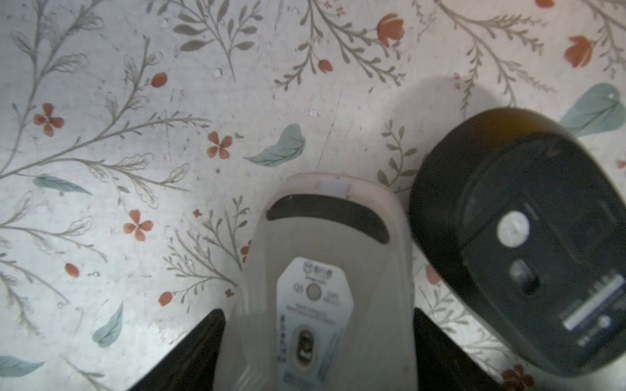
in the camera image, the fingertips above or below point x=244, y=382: above
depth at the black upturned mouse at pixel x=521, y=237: 2.6 inches
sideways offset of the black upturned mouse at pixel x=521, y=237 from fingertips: 2.5 inches right
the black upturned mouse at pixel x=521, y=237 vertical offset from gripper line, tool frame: 1.9 inches up
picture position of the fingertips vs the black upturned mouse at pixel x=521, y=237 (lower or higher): lower
